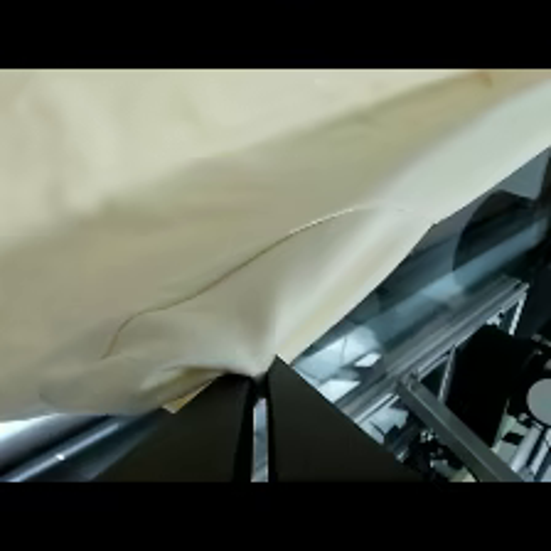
The point at [38, 306] sits twenty-seven centimetres from the camera.
The point at [99, 124] sits twenty-seven centimetres from the camera.
The point at [498, 210] sits seventy centimetres from the camera.
The point at [468, 446] sits fifty-six centimetres from the camera.
The point at [439, 321] sits seventy centimetres from the camera.
